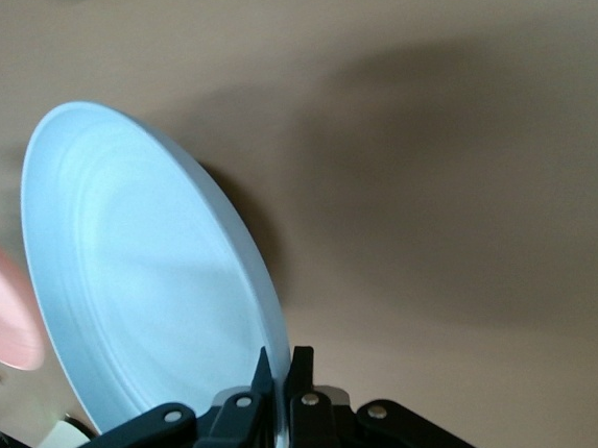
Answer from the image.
sensor-to-light blue plate at (144,272) distance - 0.24 metres.
the surface at (93,74) → the light blue plate at (144,272) length - 0.25 metres.
depth of the surface at (32,144) - 0.22 metres.
viewer distance to the surface at (146,216) - 0.23 metres.
